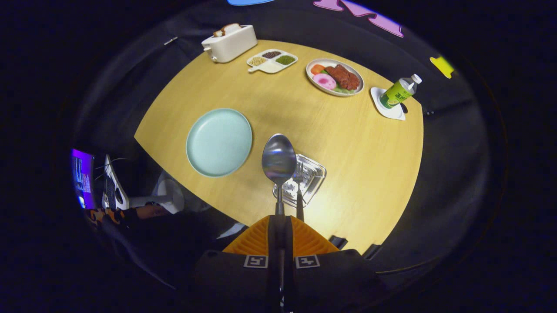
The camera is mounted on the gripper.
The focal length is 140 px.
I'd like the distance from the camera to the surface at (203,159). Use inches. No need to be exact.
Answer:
14 inches.
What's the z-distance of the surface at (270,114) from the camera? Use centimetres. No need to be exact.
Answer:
38 centimetres.
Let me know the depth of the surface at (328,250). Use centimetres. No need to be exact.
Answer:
7 centimetres.
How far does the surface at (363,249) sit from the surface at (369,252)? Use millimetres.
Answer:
29 millimetres.
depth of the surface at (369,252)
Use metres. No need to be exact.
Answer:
0.29 metres.
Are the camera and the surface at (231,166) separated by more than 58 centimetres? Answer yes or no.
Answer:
No.
